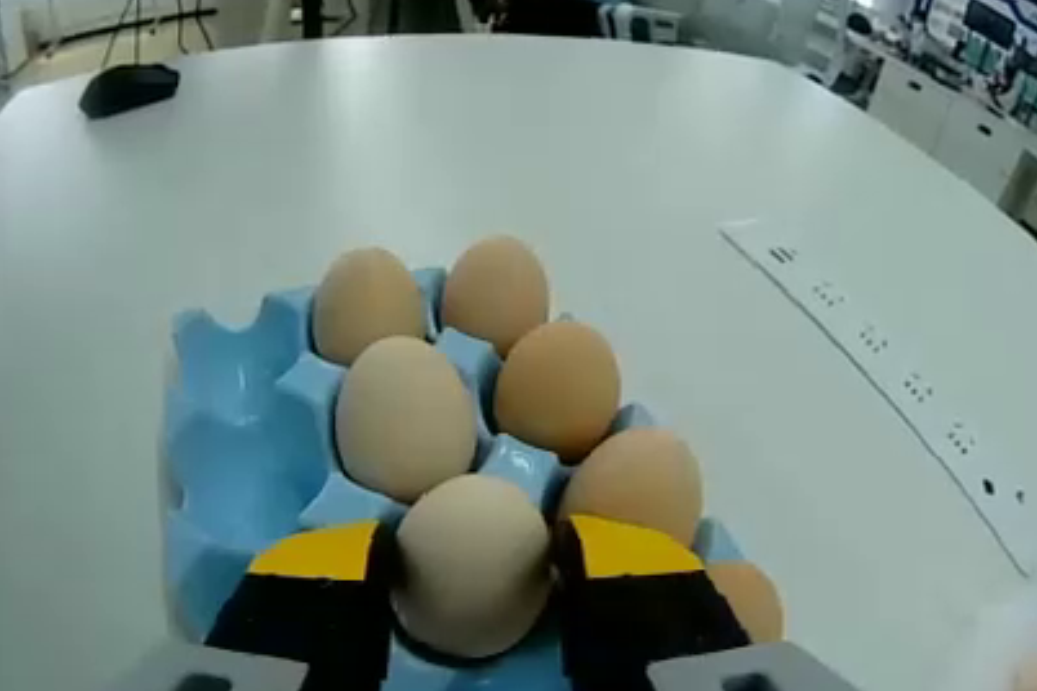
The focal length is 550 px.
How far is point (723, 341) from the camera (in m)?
0.248
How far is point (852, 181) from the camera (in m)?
0.443
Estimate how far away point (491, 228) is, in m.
0.302
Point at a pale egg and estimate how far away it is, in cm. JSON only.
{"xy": [406, 424], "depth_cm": 13.6}
